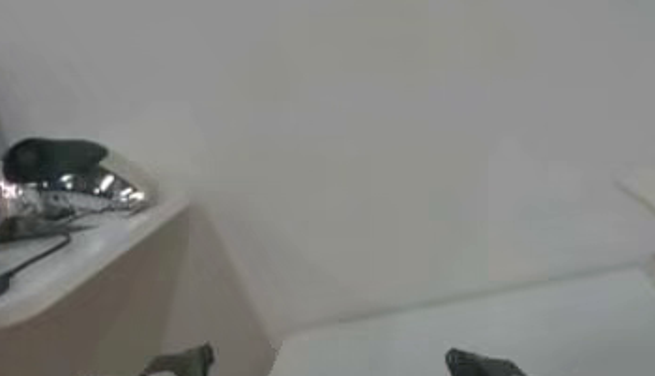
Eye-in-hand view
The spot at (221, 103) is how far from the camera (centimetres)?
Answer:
From where the picture was taken, the spot at (221, 103) is about 75.2 centimetres away.
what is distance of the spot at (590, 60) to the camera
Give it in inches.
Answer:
The camera sees the spot at (590, 60) at a depth of 27.1 inches.
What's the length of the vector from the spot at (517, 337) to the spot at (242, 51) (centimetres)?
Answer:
The estimated distance from the spot at (242, 51) to the spot at (517, 337) is 44.6 centimetres.
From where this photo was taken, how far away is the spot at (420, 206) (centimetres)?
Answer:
The distance between the lens and the spot at (420, 206) is 74.7 centimetres.
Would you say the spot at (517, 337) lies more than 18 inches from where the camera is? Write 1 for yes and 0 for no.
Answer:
1
